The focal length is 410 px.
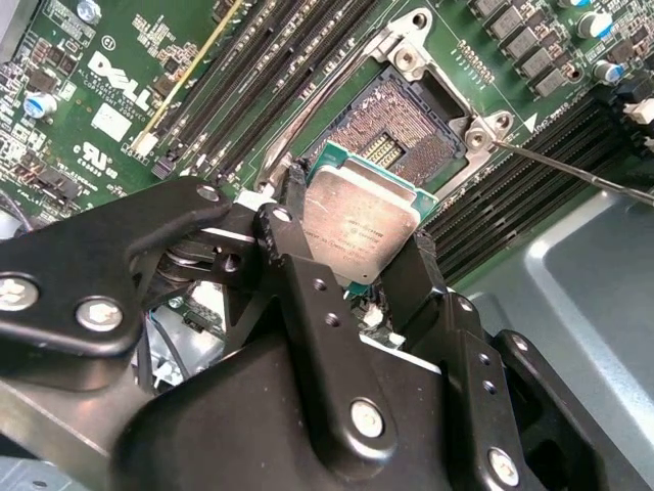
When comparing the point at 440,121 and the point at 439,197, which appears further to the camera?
the point at 439,197

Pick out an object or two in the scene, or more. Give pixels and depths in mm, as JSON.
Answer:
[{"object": "cpu", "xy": [347, 211], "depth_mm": 142}]

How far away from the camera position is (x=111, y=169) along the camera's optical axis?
7.20 inches

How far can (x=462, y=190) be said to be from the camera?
0.191m

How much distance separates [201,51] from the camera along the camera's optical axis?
0.153 m

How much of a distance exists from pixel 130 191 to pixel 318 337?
0.501 ft

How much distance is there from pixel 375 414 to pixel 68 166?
183 mm

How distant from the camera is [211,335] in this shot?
0.857 ft

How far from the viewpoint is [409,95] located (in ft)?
0.539

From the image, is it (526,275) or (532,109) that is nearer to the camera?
(532,109)

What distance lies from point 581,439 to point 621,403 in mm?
70

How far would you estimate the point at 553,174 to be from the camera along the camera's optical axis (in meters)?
0.187

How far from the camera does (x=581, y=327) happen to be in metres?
0.164

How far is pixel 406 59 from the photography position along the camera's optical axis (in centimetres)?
15.6

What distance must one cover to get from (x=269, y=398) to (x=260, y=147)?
5.24 inches

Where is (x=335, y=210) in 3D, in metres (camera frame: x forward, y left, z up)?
(0.142, -0.003, 0.012)

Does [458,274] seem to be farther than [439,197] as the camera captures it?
Yes

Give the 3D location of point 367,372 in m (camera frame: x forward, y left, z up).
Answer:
(0.071, -0.007, -0.023)
